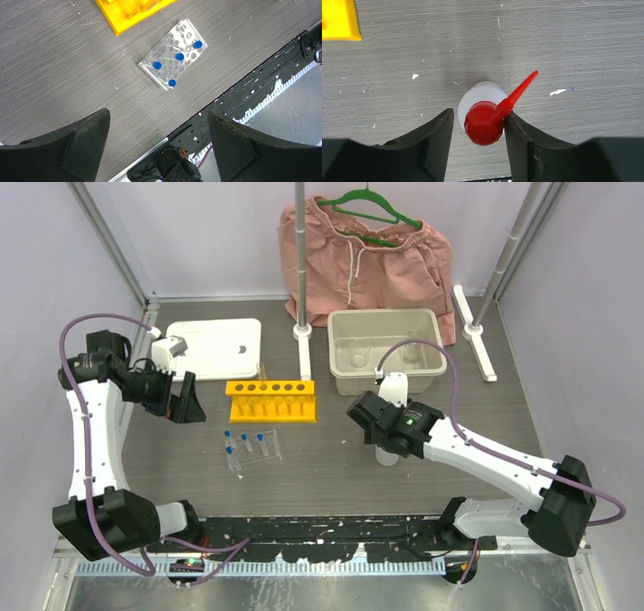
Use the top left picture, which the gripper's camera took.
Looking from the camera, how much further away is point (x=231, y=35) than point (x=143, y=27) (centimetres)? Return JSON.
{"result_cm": 7.3}
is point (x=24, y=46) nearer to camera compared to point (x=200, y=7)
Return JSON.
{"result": true}
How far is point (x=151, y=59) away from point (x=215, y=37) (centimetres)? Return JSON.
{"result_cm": 16.7}
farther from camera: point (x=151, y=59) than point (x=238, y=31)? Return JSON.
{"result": false}
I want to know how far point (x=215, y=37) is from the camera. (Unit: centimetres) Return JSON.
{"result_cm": 38.6}
